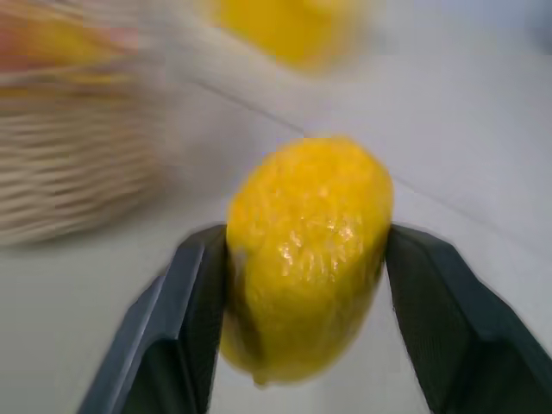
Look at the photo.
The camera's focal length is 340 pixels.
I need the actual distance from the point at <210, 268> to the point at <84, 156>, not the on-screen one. 0.118 m
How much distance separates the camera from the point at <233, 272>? 0.083 m
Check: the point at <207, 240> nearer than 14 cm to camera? Yes
